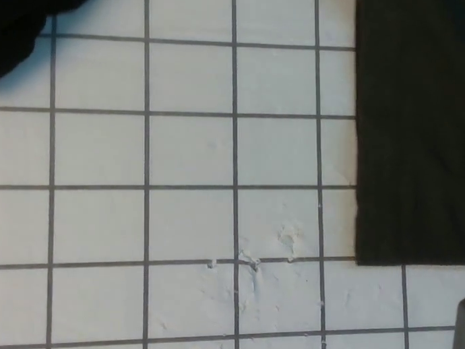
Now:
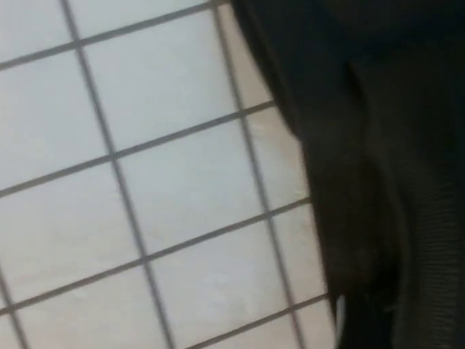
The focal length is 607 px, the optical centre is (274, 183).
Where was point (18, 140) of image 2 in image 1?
out of view
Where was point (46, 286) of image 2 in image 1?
[265, 41]
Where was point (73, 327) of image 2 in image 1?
[271, 73]
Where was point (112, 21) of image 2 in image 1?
out of view
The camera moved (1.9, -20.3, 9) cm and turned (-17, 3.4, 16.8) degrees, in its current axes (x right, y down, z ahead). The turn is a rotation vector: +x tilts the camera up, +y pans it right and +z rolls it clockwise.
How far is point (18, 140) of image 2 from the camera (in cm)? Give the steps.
Match in image 1: out of view, so can't triangulate
Depth ≈ 20.5 cm
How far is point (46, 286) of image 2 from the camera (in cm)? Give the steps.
Match in image 1: (265, 41)
Lens distortion: small
Corrected for the turn = (265, 41) rotated by (17, -3.4, -16.8) degrees = (151, -152)
Disparity in y = -152 − 286 = -438 px
Pixels from centre = -152 − 183 = -335 px
Depth = (focal length × move down − pixels from centre × move ahead) / disparity = (607 × (-20.3) − (-335) × 9) / (-438) = (-12322.1 − (-3015)) / (-438) = -9307.1 / (-438) = 21.2 cm
